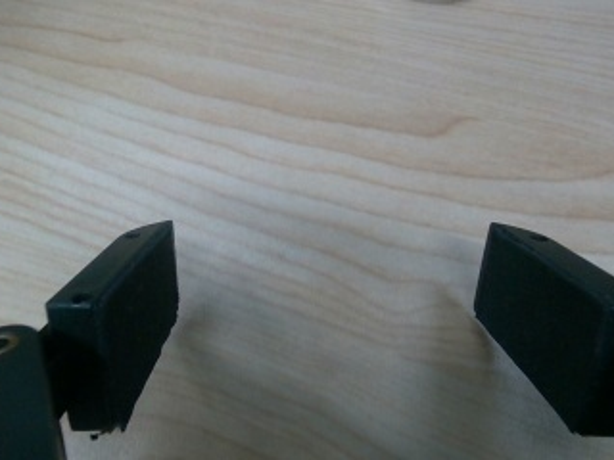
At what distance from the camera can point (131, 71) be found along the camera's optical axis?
0.503 ft

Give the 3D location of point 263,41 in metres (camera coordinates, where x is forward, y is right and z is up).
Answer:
(0.163, -0.017, 0.074)

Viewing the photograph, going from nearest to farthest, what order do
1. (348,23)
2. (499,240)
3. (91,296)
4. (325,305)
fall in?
(91,296) < (499,240) < (325,305) < (348,23)

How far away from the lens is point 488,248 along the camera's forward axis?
0.090m

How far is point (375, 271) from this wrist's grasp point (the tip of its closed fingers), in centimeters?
1.6

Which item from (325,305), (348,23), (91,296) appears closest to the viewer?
(91,296)

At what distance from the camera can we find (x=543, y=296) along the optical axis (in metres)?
0.075

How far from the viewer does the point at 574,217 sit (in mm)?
125

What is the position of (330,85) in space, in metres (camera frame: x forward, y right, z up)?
(0.151, 0.008, 0.052)

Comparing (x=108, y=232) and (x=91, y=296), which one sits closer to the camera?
(x=91, y=296)

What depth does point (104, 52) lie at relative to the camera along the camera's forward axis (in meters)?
0.159

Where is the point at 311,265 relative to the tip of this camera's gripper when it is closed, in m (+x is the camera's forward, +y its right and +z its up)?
(0.003, -0.002, -0.003)

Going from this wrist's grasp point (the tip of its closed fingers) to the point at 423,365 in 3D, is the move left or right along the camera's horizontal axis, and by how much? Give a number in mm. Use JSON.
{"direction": "right", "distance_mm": 25}

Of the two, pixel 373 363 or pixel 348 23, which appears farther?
pixel 348 23

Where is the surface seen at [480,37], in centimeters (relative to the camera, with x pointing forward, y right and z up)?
(16.5, 6.7, 7.5)

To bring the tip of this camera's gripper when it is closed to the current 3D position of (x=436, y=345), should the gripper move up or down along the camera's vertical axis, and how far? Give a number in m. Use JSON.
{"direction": "down", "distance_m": 0.023}

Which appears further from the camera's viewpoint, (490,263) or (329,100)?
(329,100)

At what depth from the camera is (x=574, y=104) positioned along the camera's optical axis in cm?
14.8

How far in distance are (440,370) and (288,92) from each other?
0.102 meters

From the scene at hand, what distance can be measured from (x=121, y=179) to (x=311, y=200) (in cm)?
6.0

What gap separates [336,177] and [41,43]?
0.134m

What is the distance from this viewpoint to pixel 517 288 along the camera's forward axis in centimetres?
8.2

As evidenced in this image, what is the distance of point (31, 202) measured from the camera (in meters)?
0.124

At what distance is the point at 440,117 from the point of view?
0.143 metres

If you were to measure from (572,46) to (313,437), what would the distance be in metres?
0.168

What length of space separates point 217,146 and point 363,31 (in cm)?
7.9

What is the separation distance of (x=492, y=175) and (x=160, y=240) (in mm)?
101
